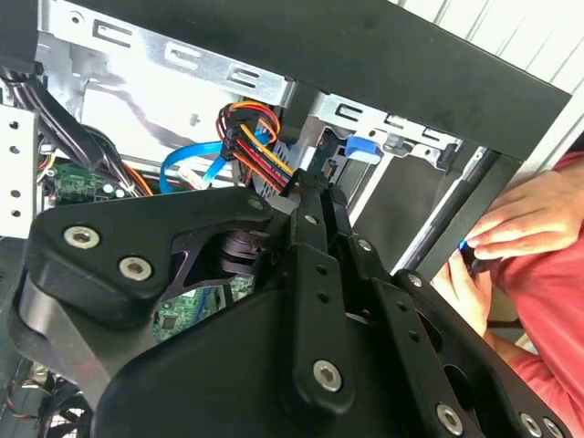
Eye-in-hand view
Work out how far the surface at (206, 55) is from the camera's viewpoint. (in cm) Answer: It's roughly 12.7 cm from the lens.
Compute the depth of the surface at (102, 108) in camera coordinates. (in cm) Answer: 28.8 cm.
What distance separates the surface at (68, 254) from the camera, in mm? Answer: About 65 mm from the camera.
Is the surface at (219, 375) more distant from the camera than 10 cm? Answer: No.
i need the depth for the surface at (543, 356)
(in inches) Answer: 25.0 in or so.
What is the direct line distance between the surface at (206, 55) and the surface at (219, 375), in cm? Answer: About 10.7 cm apart.
